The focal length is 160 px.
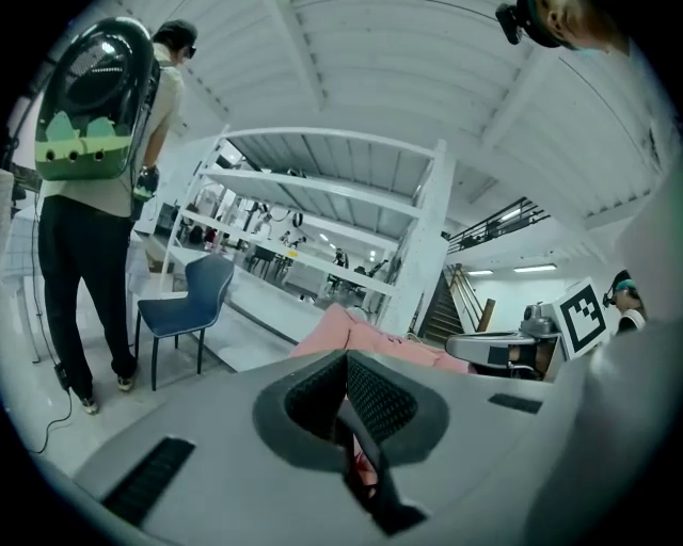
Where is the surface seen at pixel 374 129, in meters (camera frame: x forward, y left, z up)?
(1.399, -0.332, 1.522)

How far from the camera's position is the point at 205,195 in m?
3.351

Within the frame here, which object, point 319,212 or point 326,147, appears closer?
point 326,147

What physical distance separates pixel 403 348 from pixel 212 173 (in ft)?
5.915

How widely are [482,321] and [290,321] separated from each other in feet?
12.999

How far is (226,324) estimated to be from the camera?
49.08 inches

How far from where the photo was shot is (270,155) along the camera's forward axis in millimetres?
1325

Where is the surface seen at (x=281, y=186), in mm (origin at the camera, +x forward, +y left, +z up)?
(1025, 438, 597)

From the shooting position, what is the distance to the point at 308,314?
1.152 metres

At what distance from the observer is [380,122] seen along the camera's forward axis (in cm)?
136.5

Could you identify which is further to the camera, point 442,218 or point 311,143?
point 442,218

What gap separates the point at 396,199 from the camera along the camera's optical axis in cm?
140.3

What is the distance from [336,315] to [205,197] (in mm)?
5062

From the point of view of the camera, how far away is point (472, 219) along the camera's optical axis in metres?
4.824

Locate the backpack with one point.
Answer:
(94,101)

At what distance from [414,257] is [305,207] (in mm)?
1084

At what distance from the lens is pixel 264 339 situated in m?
1.304

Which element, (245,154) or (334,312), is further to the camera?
(245,154)
